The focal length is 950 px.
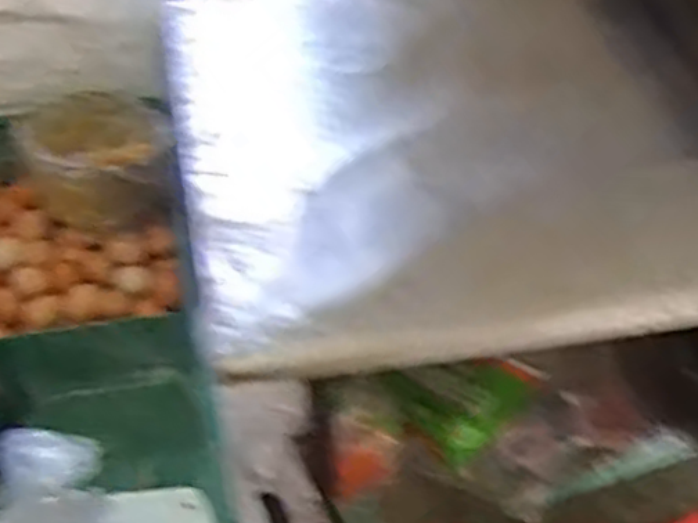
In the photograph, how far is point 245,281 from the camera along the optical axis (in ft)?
2.675

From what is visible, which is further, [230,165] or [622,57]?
[622,57]

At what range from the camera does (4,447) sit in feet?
3.266

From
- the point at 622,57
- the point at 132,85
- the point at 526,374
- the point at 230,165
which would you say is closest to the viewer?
the point at 230,165

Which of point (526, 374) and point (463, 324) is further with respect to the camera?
point (526, 374)

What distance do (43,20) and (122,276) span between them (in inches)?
12.41

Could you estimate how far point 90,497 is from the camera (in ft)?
3.254

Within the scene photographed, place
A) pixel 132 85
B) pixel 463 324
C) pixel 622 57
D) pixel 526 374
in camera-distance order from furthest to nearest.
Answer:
pixel 526 374 → pixel 132 85 → pixel 622 57 → pixel 463 324

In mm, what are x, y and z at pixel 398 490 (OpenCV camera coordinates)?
(72, 341, 1397)

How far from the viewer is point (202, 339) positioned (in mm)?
801

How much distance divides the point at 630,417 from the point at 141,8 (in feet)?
3.145

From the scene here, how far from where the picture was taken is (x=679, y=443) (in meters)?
1.508

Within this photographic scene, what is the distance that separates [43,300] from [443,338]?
548 millimetres

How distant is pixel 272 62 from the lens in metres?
1.017

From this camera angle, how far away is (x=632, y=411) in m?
1.513

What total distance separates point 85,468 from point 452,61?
1.891ft

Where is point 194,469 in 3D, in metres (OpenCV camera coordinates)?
(-0.181, 0.244, 1.093)

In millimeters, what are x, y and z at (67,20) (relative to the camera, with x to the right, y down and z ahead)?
(-335, -285, 1129)

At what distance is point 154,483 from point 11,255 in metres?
0.338

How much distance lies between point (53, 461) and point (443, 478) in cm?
66.4

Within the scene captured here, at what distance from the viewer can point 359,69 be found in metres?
1.021

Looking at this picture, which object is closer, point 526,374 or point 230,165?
point 230,165

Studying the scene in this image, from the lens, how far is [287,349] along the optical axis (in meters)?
0.774
